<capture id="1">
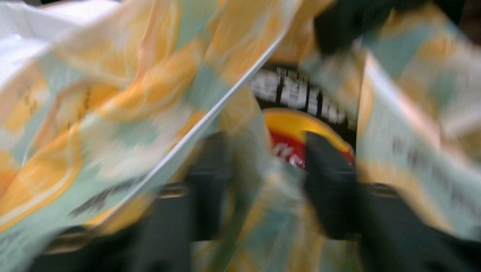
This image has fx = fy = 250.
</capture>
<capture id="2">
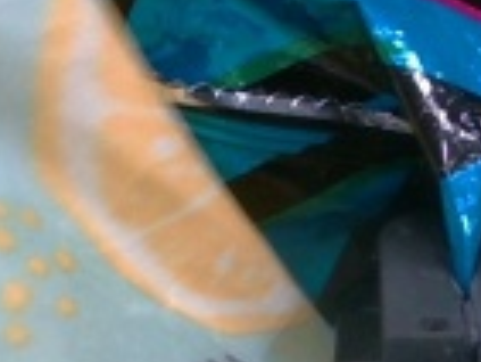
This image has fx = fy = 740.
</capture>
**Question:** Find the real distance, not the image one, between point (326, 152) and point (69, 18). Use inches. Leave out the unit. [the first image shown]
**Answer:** 12.2

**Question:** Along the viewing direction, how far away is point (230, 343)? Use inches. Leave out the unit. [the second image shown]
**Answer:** 3.9

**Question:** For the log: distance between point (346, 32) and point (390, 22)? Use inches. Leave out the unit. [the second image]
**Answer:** 0.3

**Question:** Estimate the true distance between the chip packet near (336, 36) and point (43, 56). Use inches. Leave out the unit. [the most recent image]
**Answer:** 1.6

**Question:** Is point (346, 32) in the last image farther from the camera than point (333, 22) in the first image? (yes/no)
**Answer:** no

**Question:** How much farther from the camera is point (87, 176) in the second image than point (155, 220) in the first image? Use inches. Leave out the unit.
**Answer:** 1.9

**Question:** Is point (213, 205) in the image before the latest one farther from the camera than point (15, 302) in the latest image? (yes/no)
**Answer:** no

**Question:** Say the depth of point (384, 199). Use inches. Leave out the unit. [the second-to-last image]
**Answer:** 2.5

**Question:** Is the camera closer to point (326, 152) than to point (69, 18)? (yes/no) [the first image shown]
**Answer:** yes

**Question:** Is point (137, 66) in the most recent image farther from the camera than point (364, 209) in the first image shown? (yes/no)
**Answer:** yes

